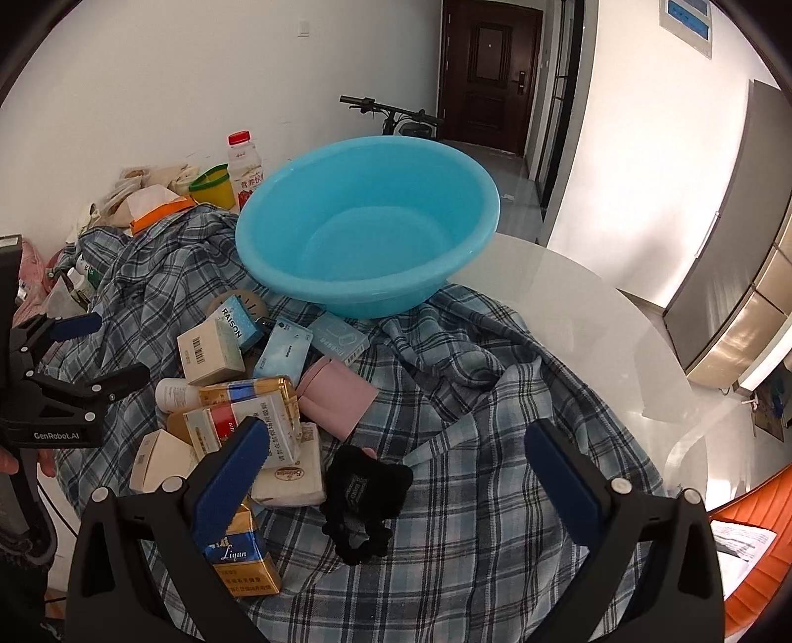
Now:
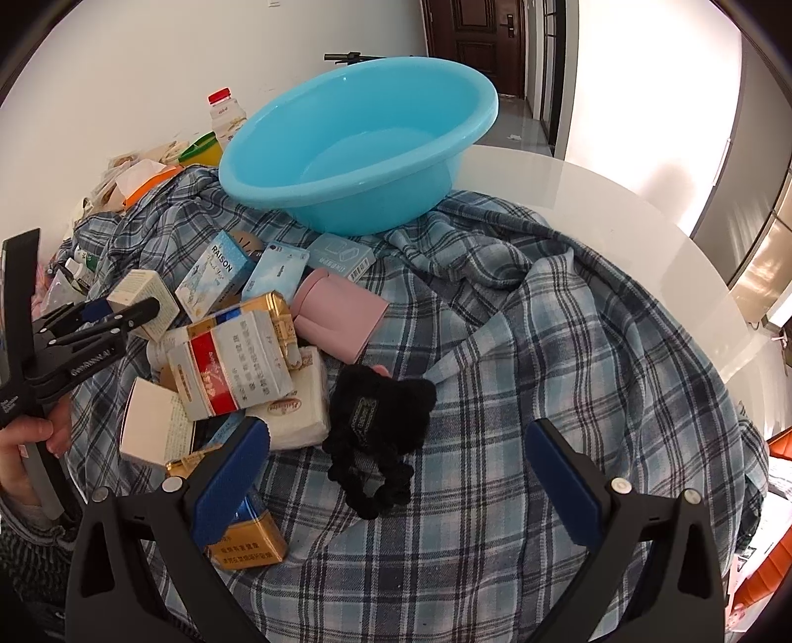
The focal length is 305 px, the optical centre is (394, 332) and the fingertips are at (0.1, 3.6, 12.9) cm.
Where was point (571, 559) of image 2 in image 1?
[510, 605]
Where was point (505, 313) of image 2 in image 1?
[474, 415]
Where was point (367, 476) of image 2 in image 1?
[353, 533]
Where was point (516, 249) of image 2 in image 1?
[491, 355]
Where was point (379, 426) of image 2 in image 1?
[367, 497]
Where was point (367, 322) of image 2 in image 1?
[359, 407]
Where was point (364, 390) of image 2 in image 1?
[356, 469]
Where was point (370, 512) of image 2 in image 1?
[353, 559]
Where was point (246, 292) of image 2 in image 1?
[259, 368]
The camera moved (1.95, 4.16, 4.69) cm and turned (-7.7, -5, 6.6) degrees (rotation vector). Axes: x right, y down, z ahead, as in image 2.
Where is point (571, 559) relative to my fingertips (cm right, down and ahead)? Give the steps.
Match in image 1: (510, 605)
Lens distortion: too large to triangulate
Estimated depth ≈ 13.1 cm
Right of the camera ≈ 11.5 cm
Down from the camera ≈ 14.9 cm
From the fingertips = (right, down, depth) - fingertips = (11.5, 14.9, 13.1) - (0.1, 3.6, 12.9) = (11.4, 11.3, 0.2) cm
Is that point where the fingertips would close? no
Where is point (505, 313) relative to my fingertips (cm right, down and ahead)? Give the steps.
Match in image 1: (474, 415)
Lens distortion: too large to triangulate
Estimated depth ≈ 20.2 cm
Right of the camera ≈ 7.7 cm
Down from the camera ≈ -1.3 cm
From the fingertips = (right, down, depth) - fingertips = (7.7, -1.3, 20.2) - (0.1, 3.6, 12.9) = (7.6, -4.9, 7.3) cm
Is that point where the fingertips would close? no
